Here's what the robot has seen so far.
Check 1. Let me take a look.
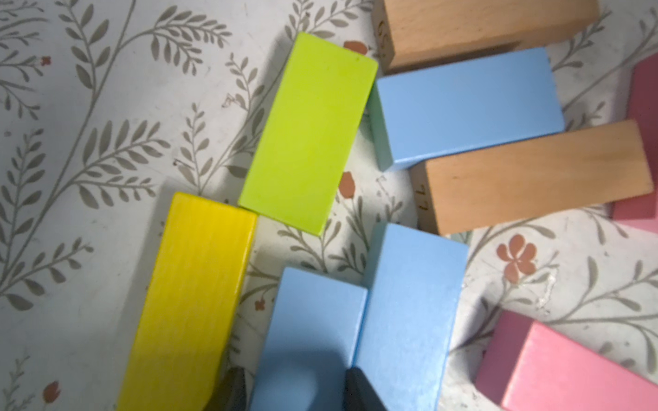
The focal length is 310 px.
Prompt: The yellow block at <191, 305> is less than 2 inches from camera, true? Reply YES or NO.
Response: NO

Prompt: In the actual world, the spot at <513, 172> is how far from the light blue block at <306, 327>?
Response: ~3.3 inches

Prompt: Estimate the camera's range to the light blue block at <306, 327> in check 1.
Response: ~4.0 inches

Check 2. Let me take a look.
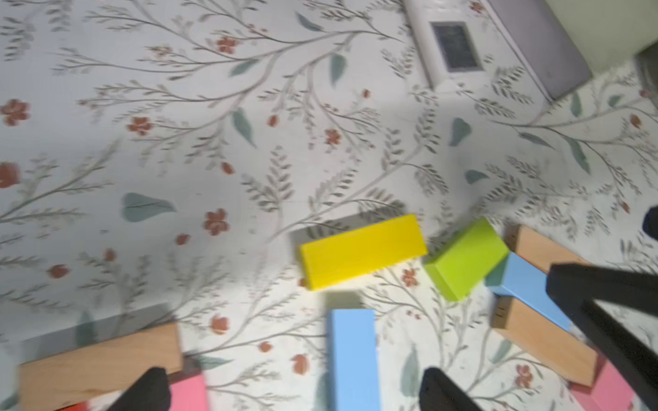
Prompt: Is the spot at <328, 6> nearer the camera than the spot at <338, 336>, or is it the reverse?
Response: the spot at <338, 336>

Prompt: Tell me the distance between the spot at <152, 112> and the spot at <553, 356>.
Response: ~12.9 inches

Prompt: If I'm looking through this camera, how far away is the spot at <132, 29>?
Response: ~8.4 inches

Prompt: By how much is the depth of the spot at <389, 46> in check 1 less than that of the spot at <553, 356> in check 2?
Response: 5.1 inches

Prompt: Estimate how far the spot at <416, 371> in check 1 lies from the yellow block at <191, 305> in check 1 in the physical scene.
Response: ~3.0 inches

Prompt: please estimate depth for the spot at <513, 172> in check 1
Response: ~4.5 inches

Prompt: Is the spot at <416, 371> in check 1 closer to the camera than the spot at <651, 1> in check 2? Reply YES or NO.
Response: YES

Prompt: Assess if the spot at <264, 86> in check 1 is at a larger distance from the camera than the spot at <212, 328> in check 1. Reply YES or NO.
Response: YES

